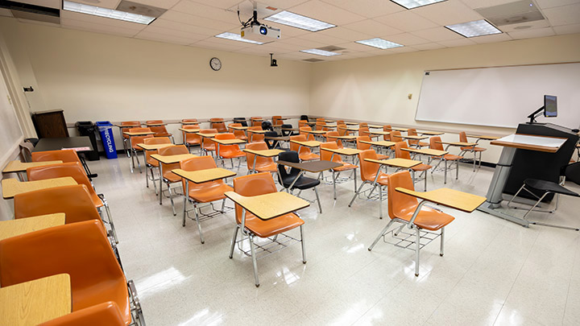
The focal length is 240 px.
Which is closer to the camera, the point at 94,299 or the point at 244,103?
the point at 94,299

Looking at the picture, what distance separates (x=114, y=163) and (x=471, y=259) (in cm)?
732

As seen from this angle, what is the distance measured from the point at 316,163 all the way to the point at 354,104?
724 cm

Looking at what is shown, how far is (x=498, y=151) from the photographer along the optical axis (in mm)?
6422

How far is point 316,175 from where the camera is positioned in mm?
5418

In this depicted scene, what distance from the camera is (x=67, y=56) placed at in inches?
235

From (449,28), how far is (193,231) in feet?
20.4

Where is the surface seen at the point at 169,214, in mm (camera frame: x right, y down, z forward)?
(-1727, 739, 3436)

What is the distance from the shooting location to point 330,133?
19.2 ft

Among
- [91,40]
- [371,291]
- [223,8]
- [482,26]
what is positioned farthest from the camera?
[91,40]

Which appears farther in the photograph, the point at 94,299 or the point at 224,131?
the point at 224,131

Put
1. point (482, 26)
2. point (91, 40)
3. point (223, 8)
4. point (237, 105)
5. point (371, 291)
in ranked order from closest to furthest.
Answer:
point (371, 291) < point (223, 8) < point (482, 26) < point (91, 40) < point (237, 105)

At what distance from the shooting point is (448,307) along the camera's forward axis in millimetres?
1994

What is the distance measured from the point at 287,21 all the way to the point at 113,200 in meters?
4.62

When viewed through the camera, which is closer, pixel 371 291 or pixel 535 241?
pixel 371 291

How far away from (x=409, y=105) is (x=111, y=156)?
920 centimetres

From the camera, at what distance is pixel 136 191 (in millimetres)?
4266

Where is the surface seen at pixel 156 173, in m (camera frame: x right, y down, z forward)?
(-2.95, 0.23, 5.30)

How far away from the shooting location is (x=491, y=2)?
359cm

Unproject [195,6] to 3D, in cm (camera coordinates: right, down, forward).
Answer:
(-160, -266, 405)

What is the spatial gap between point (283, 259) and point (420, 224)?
1415mm

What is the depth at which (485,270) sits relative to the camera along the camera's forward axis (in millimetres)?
2461

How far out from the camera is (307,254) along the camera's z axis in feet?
8.63
